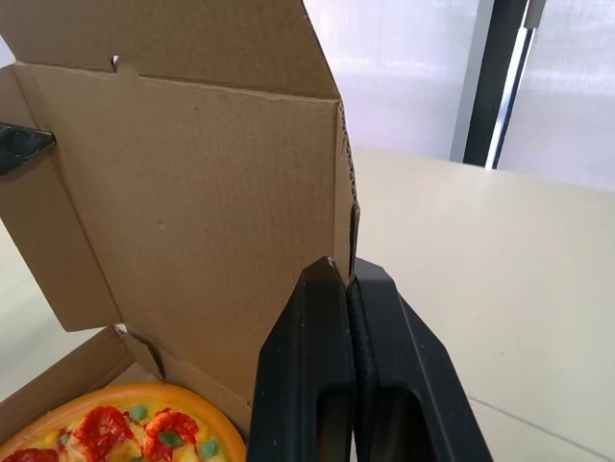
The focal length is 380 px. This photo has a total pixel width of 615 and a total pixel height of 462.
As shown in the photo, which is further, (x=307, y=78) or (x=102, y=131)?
(x=102, y=131)

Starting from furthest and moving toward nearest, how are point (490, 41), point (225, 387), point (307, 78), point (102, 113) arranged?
1. point (490, 41)
2. point (225, 387)
3. point (102, 113)
4. point (307, 78)

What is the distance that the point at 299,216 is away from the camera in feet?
0.38

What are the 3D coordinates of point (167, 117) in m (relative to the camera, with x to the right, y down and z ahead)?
(-0.050, -0.040, 0.132)

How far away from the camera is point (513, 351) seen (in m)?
0.29

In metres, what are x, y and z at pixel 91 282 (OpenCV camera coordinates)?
(-0.140, 0.032, 0.242)

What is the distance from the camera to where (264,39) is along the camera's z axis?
92 mm

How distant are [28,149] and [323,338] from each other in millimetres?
199

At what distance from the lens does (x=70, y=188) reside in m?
0.21

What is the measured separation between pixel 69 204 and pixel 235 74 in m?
0.16

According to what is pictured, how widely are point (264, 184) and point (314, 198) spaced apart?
2.0 cm

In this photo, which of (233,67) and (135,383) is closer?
(233,67)

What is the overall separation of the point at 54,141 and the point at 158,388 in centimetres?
16.1

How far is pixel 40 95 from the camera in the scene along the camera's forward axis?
0.18m

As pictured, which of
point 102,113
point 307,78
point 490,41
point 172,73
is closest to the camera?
point 307,78

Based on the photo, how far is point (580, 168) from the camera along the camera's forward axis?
0.63m

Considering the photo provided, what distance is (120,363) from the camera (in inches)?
11.06

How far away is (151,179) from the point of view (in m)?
0.16

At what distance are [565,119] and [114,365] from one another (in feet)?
2.35

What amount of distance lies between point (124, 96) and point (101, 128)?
1.09 inches

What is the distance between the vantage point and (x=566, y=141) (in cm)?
62.4

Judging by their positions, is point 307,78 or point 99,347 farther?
point 99,347

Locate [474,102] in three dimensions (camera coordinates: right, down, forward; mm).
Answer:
(293, -231, 661)
